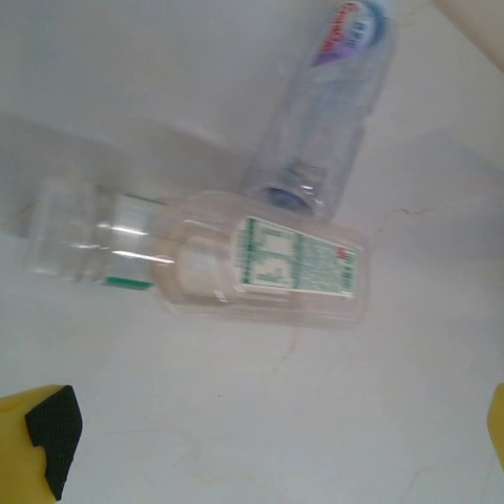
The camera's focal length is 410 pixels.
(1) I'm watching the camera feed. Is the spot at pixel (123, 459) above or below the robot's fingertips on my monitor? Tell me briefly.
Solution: In the picture, the spot at pixel (123, 459) is below the robot's fingertips.
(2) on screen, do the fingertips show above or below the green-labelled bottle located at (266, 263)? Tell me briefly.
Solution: In the picture, the fingertips are below the green-labelled bottle located at (266, 263).
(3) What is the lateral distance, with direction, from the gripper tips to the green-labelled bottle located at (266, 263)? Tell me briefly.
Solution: 7 mm left.
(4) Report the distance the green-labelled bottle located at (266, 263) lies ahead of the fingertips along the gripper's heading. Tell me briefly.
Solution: It's 94 mm.
